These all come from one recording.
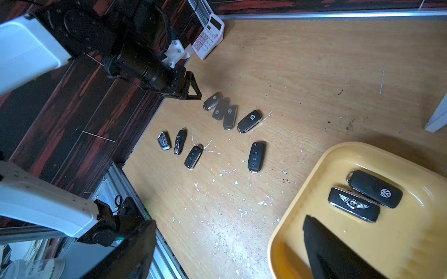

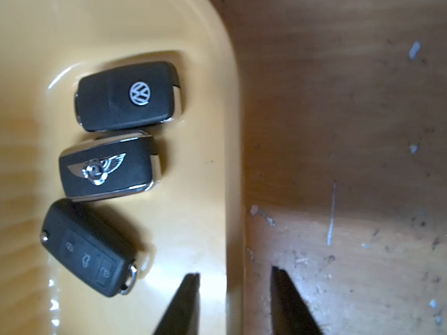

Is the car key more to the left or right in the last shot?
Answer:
Left.
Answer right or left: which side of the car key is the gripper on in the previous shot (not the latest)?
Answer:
Left.
